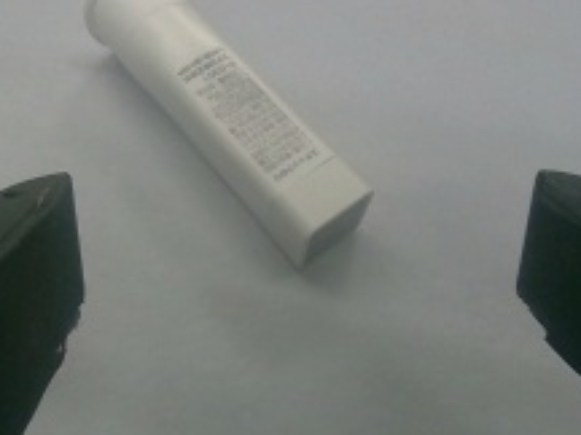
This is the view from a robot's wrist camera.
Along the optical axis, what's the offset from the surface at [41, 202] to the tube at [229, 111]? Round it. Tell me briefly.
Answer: That's about 5 cm.
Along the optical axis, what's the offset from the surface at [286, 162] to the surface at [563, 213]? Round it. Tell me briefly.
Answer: That's about -4 cm.
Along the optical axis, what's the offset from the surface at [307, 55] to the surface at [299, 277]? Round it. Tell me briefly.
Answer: That's about -4 cm.
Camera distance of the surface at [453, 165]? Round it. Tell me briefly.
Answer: Looks like 16 cm.
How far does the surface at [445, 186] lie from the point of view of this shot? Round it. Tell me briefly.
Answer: Looks like 15 cm.
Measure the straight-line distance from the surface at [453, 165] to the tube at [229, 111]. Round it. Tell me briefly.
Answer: roughly 6 cm
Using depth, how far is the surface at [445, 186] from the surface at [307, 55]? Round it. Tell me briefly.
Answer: 6 cm
